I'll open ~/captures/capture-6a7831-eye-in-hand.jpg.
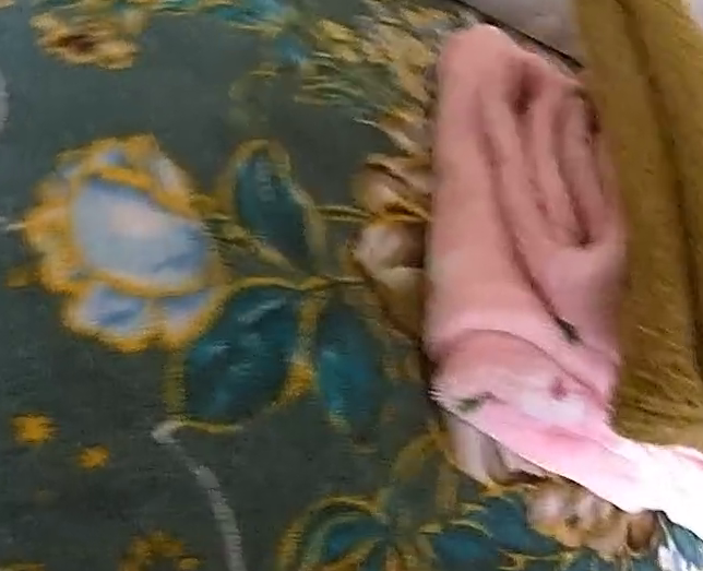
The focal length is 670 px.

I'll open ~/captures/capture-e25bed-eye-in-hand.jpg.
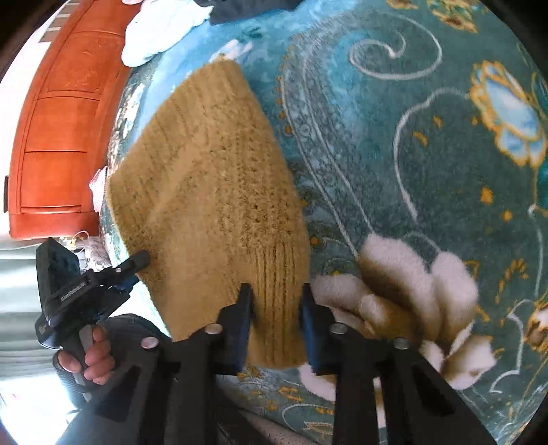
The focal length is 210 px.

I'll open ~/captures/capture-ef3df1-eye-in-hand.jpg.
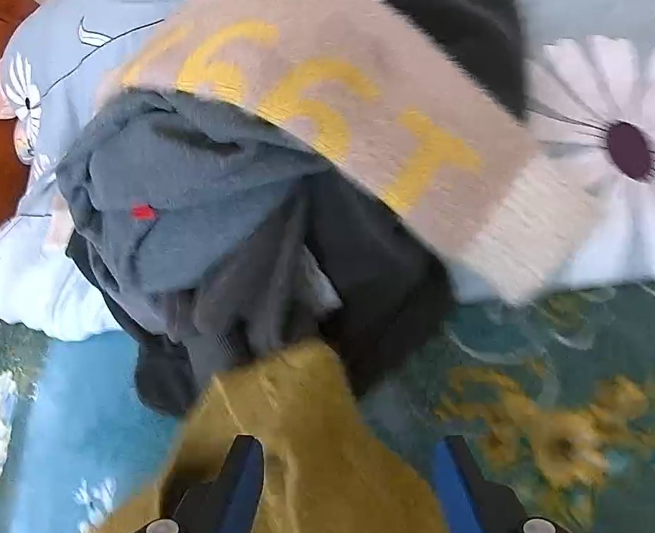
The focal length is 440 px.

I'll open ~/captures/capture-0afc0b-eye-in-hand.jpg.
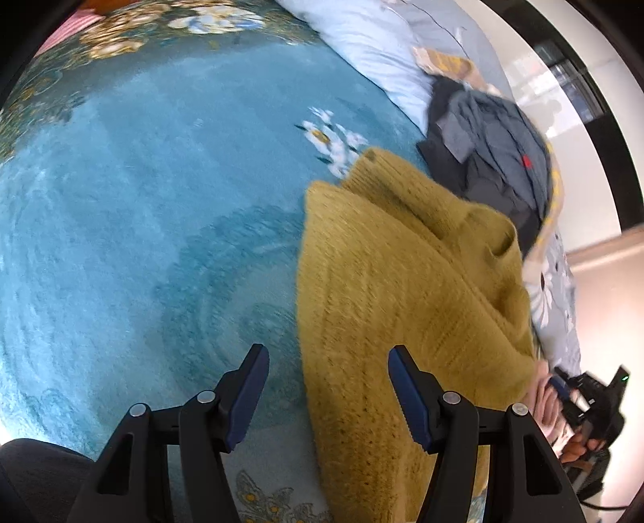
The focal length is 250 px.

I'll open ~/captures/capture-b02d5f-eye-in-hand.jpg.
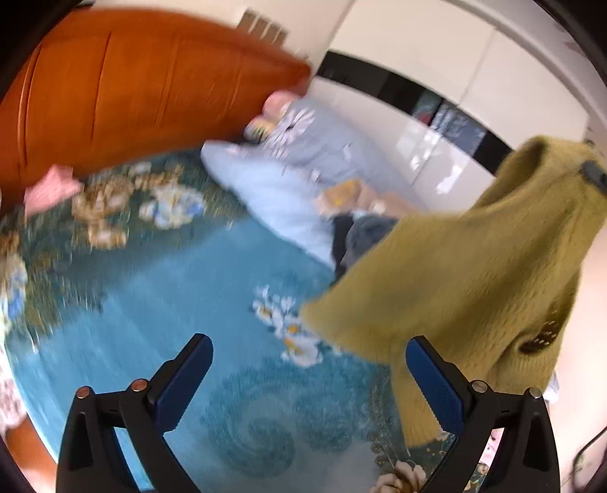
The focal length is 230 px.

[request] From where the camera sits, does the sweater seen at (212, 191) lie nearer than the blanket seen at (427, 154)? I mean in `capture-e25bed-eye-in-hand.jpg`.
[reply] No.
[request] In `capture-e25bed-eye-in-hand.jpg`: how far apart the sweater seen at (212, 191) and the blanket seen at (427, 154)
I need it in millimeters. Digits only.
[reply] 145
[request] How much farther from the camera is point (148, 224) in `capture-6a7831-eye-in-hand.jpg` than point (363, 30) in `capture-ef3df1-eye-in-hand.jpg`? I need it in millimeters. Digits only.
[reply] 30
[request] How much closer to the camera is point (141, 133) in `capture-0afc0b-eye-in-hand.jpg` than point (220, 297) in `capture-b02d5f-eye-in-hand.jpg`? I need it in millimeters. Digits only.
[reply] 268
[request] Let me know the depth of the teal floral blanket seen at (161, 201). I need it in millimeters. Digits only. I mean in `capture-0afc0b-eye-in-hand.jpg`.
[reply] 165
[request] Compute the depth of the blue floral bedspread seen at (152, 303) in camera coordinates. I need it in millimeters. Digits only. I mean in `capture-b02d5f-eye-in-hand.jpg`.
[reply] 350
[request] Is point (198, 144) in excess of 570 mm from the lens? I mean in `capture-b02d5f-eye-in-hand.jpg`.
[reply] Yes.
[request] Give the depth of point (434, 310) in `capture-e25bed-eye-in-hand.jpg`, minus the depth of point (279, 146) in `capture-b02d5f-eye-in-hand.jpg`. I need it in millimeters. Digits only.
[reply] -796
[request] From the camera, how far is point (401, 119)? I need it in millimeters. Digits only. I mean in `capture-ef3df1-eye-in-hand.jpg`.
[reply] 204
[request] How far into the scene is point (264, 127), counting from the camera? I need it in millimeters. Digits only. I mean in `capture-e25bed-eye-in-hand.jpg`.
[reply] 136
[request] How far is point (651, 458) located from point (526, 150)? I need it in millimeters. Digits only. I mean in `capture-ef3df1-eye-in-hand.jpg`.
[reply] 174
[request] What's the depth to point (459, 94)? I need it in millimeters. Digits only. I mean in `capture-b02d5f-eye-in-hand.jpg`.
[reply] 981
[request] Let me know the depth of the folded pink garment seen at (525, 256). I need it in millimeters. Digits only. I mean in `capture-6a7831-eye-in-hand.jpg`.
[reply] 259
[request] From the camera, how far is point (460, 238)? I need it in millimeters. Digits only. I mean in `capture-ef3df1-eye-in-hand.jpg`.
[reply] 220
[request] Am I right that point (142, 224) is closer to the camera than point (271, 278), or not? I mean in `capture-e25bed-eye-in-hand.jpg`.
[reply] No.
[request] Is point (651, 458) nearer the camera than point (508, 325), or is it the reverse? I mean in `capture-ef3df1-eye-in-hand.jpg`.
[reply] point (651, 458)
